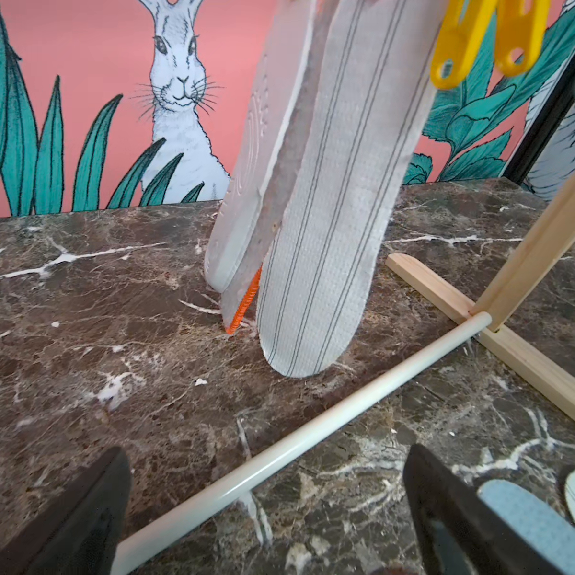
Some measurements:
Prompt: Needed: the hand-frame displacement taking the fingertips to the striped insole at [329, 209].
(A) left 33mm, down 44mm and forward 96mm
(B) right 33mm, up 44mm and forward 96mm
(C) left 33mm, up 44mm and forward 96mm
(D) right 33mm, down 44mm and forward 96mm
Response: B

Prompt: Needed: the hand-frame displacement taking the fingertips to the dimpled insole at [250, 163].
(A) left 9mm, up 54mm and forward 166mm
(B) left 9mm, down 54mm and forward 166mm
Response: A

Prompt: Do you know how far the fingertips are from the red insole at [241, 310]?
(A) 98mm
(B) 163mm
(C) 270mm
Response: B

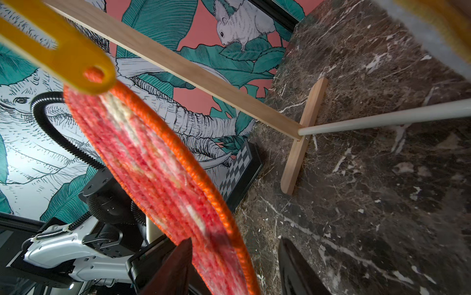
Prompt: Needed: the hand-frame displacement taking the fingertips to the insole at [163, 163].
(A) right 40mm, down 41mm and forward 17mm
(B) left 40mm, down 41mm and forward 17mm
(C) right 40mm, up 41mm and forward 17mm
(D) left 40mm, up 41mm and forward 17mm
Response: D

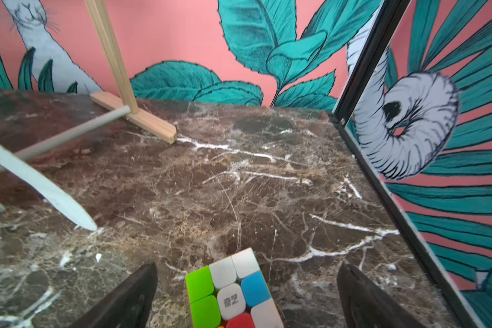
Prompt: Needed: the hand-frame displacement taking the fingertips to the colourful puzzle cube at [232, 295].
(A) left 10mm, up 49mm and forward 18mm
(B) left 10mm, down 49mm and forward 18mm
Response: B

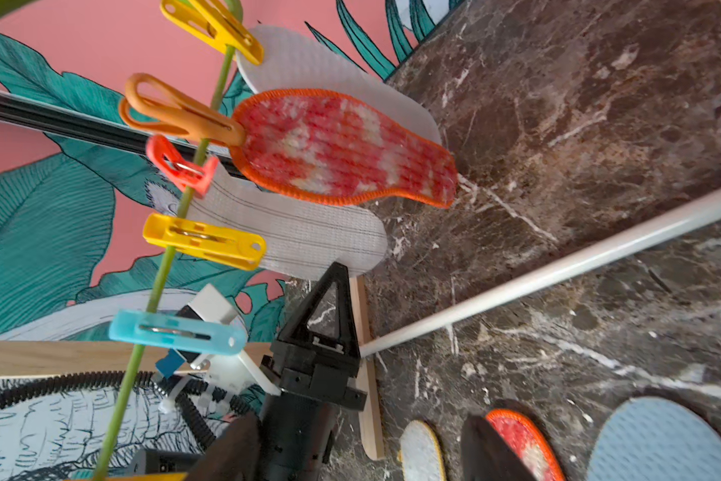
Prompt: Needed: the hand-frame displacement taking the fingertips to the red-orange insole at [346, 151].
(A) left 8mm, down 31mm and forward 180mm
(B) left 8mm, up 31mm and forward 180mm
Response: B

